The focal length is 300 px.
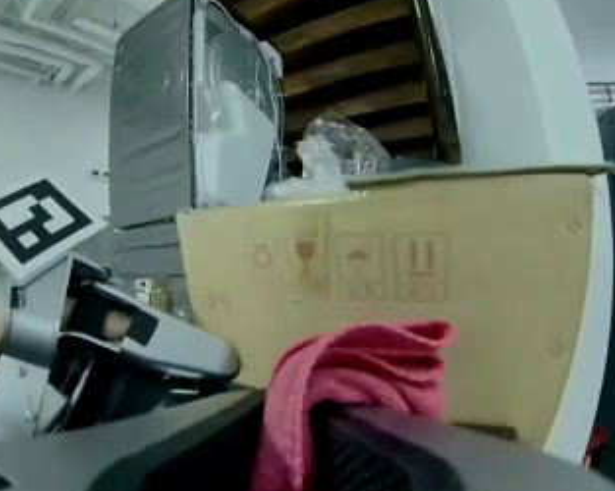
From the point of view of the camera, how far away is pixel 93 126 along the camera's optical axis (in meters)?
2.117

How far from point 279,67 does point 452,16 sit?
2.588 ft

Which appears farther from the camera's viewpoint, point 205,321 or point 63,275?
point 205,321

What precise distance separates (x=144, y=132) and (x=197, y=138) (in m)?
0.242

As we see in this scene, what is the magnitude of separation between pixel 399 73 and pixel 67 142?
8.333 feet

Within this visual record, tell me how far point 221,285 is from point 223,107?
2.361 feet

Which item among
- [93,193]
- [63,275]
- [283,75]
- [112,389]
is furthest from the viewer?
[93,193]

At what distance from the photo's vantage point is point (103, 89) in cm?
216.1

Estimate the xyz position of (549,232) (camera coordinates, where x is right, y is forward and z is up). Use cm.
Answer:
(21.3, 22.4, 1.2)

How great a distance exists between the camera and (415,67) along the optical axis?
160.4 centimetres

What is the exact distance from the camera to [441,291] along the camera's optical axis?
271mm

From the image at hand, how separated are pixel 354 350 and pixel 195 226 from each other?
360mm

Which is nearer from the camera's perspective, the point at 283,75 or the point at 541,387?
the point at 541,387

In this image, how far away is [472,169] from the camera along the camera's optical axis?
0.783 ft

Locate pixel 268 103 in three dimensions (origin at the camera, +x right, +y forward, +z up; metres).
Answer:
(-0.150, 1.103, 0.566)

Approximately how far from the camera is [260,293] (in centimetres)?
36.7

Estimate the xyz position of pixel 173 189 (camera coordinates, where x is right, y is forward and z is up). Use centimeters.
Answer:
(-39.4, 82.1, 16.8)

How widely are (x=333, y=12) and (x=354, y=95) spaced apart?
0.561 metres

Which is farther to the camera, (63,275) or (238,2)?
(238,2)

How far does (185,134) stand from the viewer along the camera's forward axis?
79.3cm

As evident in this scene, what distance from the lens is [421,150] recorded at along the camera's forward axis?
7.047 feet

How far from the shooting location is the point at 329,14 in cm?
147.9

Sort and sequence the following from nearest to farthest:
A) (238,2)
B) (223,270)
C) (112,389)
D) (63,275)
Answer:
(63,275)
(112,389)
(223,270)
(238,2)
